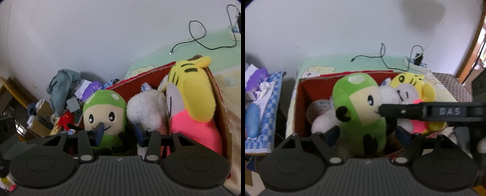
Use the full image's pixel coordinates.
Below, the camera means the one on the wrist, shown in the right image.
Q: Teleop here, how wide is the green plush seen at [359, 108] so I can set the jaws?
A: About 5.2 cm.
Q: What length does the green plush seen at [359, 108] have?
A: Approximately 11.9 cm.
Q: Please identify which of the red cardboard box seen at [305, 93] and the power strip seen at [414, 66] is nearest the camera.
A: The red cardboard box.
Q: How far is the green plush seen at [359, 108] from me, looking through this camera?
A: Around 14.0 cm.
